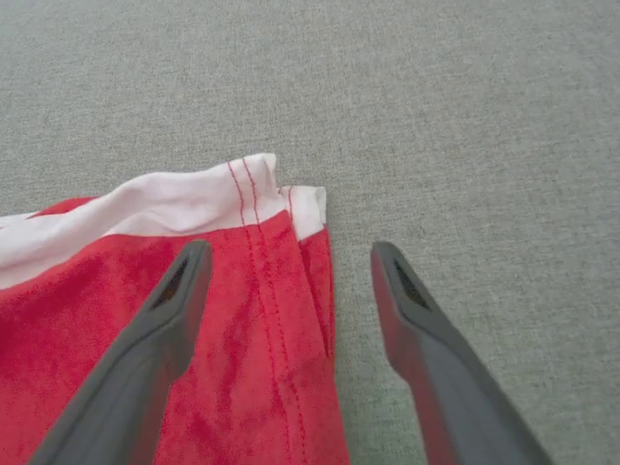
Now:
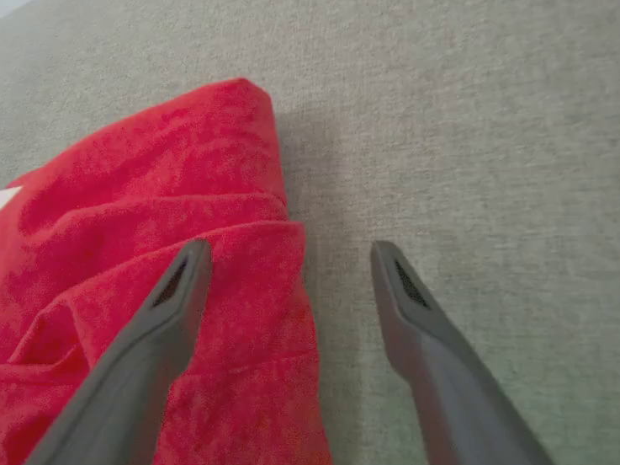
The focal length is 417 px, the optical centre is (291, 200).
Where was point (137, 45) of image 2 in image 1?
out of view
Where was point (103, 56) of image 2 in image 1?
out of view
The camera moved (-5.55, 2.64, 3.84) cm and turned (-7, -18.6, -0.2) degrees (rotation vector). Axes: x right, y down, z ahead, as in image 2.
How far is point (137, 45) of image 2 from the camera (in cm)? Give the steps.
In image 1: out of view, so can't triangulate
Estimated depth ≈ 24.8 cm
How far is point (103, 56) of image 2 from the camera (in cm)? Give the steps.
In image 1: out of view, so can't triangulate
Estimated depth ≈ 26.1 cm
